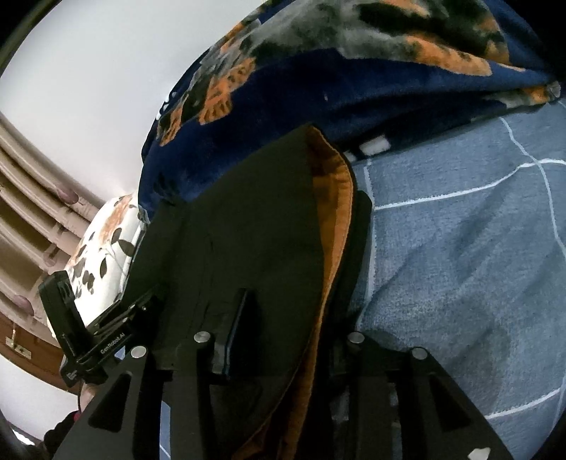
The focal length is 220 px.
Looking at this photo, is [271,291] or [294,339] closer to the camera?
[294,339]

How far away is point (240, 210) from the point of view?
0.13 meters

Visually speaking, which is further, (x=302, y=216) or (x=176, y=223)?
(x=176, y=223)

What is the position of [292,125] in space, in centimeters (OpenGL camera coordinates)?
(0.7, 7.9, -13.4)

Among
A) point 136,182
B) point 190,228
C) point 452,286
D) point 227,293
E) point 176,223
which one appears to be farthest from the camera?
point 136,182

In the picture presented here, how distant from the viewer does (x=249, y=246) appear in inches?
4.71

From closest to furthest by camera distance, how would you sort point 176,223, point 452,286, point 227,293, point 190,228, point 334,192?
1. point 452,286
2. point 334,192
3. point 227,293
4. point 190,228
5. point 176,223

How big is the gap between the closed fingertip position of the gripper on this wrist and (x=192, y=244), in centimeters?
11.0

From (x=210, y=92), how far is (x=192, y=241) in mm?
142

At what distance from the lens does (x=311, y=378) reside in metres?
0.06

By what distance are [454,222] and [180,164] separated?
24.0 cm

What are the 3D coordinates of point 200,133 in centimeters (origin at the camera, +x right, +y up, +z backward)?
(-7.3, 9.6, -17.0)

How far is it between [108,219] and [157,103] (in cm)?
42.7

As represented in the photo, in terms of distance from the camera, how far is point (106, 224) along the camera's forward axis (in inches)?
20.49

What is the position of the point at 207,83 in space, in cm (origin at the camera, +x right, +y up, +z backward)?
(-7.2, 15.4, -16.4)

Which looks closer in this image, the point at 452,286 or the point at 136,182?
the point at 452,286

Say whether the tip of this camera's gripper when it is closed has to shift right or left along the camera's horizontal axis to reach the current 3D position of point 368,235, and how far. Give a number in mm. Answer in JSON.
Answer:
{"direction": "right", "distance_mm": 48}

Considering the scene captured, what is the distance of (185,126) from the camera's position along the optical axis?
7.24 inches

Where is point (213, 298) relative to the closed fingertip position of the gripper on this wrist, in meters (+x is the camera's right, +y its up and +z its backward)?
(-0.051, -0.006, -0.022)

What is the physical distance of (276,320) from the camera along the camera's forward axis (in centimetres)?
8.8

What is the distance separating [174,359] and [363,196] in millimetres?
125

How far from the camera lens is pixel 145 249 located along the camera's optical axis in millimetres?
232

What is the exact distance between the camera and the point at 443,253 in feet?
0.28

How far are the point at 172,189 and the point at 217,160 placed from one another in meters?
0.10

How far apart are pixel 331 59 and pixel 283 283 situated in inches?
5.14

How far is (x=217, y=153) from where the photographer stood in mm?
173

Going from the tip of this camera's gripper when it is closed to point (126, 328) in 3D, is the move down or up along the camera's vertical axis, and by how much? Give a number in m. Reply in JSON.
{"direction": "down", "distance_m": 0.046}
